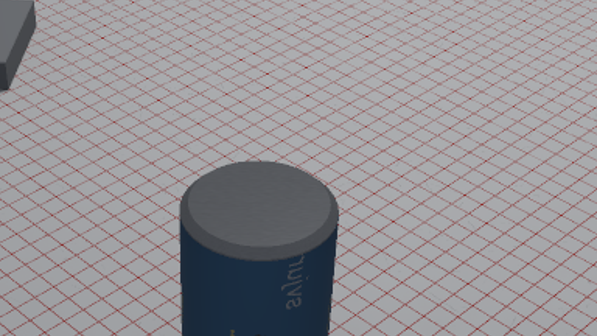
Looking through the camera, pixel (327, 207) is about 560 mm away.
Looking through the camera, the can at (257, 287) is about 543 mm away.
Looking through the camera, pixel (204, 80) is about 857 mm away.
